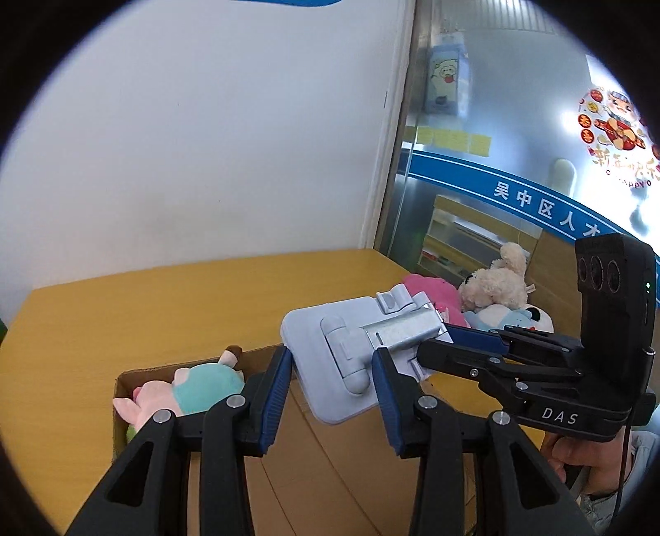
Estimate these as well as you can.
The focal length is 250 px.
Query: Tell me how far it is between the grey folding phone stand located at (351,351) and the yellow wooden counter located at (173,305). Answer in cm.
Result: 54.6 centimeters
Query: the grey folding phone stand located at (351,351) further than 7 centimeters from cam
Return a boolean.
Result: True
Query: Which of these two is further from the camera: the yellow wooden counter located at (173,305), pixel (430,182)?
Result: Pixel (430,182)
Query: What's the camera depth reading for the cream plush dog located at (499,285)? Answer in cm.
Result: 49.5 centimeters
